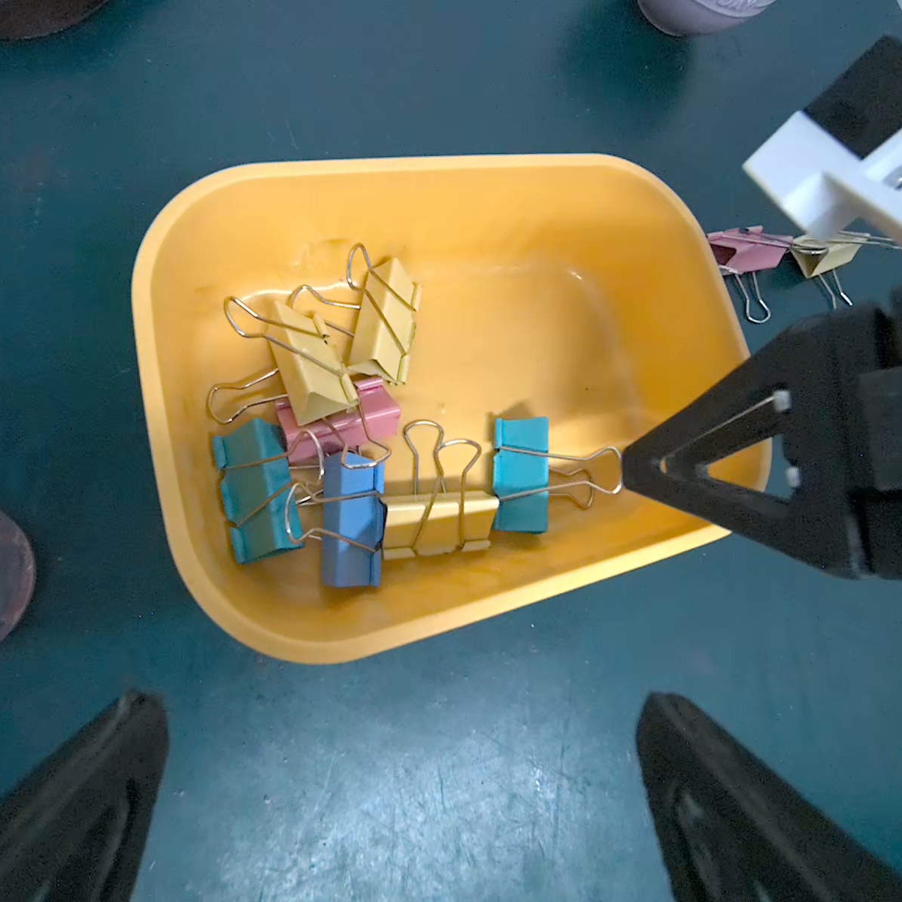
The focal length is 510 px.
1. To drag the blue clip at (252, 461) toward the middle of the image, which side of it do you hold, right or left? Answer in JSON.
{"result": "right"}
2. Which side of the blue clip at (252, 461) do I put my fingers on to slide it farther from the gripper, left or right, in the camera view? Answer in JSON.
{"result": "right"}
